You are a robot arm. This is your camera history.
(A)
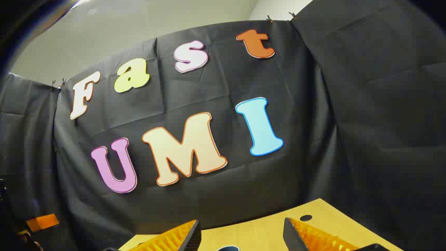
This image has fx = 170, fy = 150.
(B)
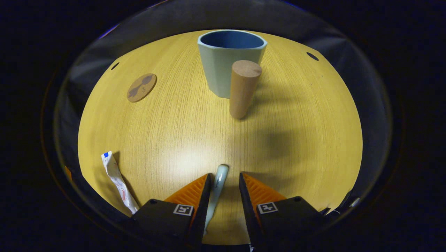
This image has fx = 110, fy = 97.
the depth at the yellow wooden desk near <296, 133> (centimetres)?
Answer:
Approximately 15.3cm
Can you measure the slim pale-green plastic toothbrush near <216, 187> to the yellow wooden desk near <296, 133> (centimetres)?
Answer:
Approximately 15.1cm
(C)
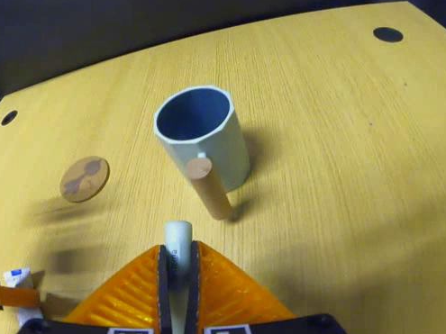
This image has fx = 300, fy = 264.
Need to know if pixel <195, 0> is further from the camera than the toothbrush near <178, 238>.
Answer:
Yes
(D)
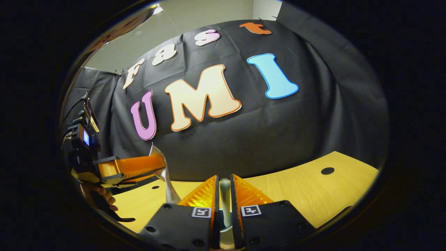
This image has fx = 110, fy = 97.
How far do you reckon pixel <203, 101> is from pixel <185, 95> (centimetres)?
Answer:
Approximately 11.8cm
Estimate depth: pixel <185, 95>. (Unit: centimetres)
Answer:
Approximately 56.7cm
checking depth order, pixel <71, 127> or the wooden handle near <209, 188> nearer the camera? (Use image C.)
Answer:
The wooden handle near <209, 188>
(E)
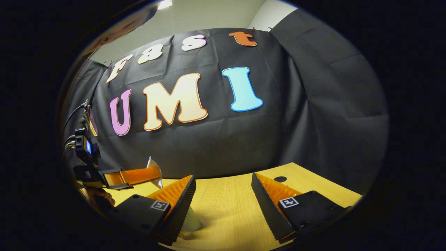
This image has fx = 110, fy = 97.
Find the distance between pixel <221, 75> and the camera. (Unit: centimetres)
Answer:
Approximately 57.2cm
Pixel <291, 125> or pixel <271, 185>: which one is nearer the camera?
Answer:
Pixel <271, 185>
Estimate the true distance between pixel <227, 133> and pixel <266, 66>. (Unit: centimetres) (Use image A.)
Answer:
Approximately 48.3cm
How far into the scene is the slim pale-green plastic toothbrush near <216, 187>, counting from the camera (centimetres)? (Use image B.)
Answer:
Approximately 13.0cm
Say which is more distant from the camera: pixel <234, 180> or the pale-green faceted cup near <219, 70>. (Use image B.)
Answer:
Pixel <234, 180>
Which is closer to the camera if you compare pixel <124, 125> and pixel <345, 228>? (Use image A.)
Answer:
Pixel <345, 228>
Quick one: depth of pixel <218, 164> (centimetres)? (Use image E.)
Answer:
Approximately 53.5cm
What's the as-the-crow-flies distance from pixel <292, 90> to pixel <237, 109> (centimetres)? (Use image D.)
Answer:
Approximately 28.1cm
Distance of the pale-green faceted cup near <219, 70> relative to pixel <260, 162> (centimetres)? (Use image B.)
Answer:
Approximately 14.4cm
